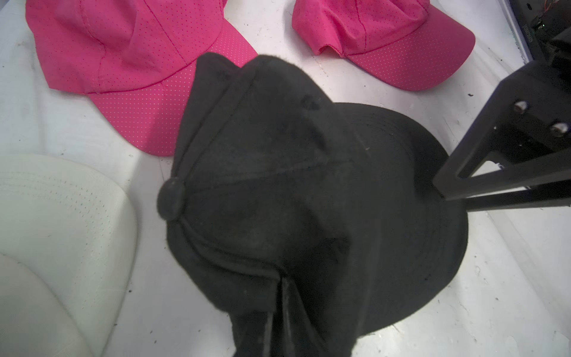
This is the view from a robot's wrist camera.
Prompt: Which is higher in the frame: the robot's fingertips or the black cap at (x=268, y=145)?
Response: the black cap at (x=268, y=145)

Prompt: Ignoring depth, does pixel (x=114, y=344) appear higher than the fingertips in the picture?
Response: no

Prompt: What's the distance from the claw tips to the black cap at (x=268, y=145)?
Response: 6.3 centimetres

